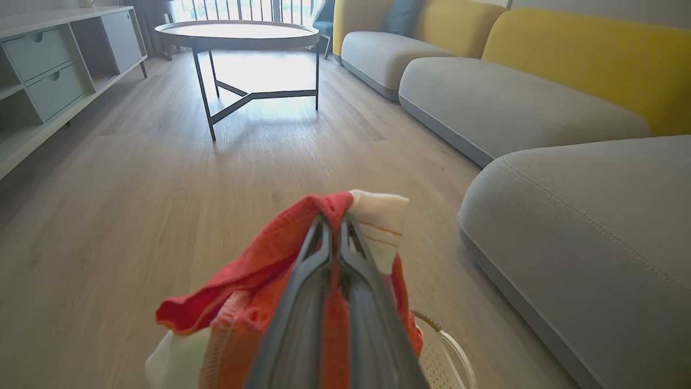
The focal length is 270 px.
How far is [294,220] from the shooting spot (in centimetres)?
11.3

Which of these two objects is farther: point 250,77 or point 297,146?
point 250,77

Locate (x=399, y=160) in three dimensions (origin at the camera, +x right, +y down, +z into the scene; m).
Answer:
(0.271, -0.122, 1.273)

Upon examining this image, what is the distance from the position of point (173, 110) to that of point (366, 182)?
4.291 feet

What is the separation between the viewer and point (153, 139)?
51.07 inches

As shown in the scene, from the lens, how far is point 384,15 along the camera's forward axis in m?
2.594

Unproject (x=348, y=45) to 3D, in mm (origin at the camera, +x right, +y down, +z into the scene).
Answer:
(53, -1313, 2466)

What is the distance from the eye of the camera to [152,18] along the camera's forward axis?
253.4 cm

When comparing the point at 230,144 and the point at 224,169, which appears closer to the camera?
the point at 224,169

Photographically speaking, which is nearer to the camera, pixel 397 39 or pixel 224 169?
pixel 224 169

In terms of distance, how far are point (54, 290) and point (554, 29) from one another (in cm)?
227.9

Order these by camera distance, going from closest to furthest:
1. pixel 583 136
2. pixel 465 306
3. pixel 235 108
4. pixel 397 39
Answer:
pixel 465 306 < pixel 583 136 < pixel 235 108 < pixel 397 39

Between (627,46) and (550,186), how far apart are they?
1134 mm

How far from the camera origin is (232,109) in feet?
4.692

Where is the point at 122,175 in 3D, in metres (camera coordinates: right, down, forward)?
(-0.896, -0.041, 1.056)

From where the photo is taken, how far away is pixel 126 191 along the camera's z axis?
0.978 m

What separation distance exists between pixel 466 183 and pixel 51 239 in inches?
58.89

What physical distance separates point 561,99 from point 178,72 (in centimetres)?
264.0

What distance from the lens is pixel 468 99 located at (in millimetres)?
1198

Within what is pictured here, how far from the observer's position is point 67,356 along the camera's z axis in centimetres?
53.6

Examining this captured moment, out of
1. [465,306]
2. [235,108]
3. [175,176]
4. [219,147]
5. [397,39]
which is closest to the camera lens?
[465,306]

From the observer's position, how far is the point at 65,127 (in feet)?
4.444

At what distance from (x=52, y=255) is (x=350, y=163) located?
3.474 ft
